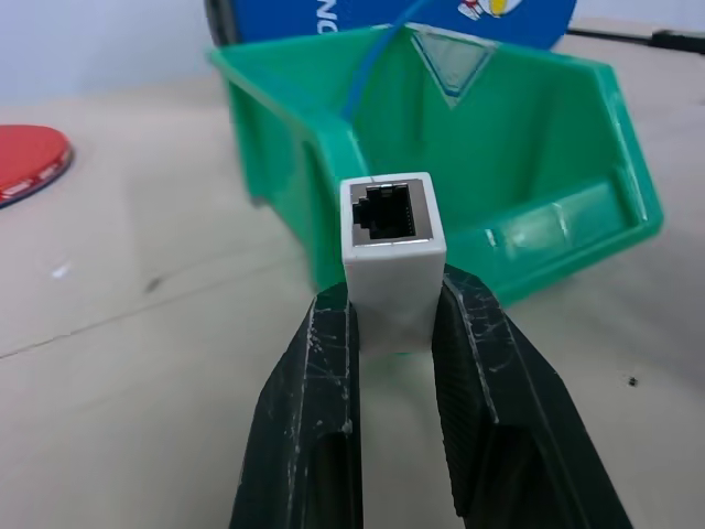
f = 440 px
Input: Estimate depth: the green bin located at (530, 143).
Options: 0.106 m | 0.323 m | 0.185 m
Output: 0.185 m
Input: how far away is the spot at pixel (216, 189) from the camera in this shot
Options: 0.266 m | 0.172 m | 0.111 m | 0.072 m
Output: 0.266 m
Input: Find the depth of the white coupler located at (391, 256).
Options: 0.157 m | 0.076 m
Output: 0.076 m
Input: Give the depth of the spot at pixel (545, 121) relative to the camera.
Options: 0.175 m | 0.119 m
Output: 0.175 m
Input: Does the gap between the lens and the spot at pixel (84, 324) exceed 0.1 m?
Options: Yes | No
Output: Yes
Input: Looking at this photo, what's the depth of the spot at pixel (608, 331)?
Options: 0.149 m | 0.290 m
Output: 0.149 m
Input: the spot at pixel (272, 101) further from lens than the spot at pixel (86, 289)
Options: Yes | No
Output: No
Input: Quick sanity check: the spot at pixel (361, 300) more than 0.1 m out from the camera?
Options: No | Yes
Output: No
